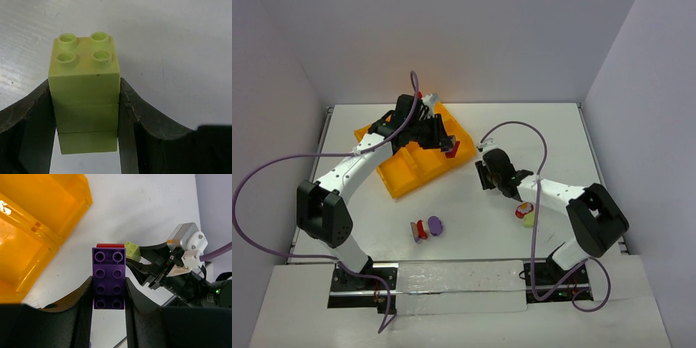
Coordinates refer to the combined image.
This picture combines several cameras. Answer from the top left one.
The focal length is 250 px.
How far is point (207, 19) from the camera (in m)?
0.202
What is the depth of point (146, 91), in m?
0.205
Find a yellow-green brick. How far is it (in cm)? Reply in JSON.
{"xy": [83, 72], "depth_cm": 11.4}
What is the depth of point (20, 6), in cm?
19.7
